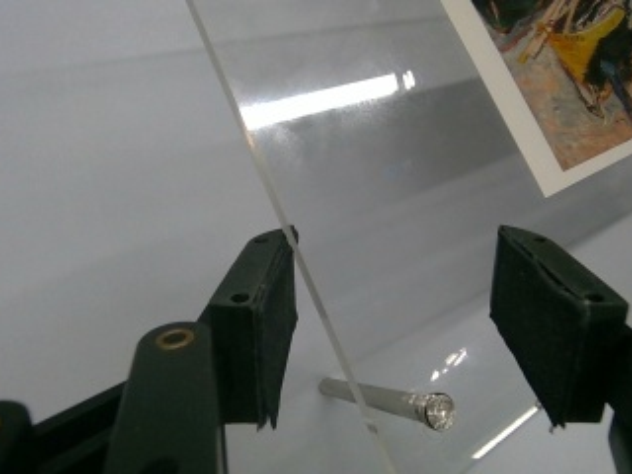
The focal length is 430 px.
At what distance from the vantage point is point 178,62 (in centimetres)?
22.6

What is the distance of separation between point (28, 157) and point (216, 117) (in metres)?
0.08

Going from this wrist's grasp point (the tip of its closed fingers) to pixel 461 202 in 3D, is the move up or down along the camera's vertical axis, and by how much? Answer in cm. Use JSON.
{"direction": "up", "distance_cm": 2.4}

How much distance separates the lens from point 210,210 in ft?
0.60

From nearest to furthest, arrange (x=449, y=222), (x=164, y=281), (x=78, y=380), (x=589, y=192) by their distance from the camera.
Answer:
1. (x=78, y=380)
2. (x=164, y=281)
3. (x=449, y=222)
4. (x=589, y=192)

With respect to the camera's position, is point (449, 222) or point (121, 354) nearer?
point (121, 354)

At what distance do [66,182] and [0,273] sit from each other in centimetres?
4.2

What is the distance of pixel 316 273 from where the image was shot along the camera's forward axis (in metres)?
0.17

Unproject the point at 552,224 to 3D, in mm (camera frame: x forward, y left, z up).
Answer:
(212, -122, 7)

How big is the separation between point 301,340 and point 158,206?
0.08 meters

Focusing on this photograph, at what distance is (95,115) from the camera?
19.8cm

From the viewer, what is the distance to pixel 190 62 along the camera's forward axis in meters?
0.23

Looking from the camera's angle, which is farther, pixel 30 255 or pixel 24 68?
pixel 24 68

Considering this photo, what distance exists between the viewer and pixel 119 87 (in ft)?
0.69

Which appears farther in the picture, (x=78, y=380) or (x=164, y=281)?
(x=164, y=281)

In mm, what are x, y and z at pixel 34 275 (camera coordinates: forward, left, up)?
(157, 98, -13)

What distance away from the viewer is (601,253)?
0.21 m

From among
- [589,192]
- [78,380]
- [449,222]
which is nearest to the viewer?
[78,380]

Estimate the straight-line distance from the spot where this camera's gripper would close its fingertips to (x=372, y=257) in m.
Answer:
0.07

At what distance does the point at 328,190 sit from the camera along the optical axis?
0.605 ft

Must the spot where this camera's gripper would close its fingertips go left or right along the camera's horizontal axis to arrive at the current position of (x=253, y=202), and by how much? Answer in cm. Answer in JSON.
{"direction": "left", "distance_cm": 4.5}

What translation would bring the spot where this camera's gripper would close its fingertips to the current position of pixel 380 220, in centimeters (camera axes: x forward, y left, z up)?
(7.3, -1.0, 1.5)

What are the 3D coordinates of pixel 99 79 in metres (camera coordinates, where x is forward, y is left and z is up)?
(0.210, 0.101, 0.074)

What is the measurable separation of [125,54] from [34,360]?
0.500 feet

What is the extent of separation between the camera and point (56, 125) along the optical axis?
19.2 centimetres

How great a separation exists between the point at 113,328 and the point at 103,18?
0.560 ft

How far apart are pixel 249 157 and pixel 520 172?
14.1cm
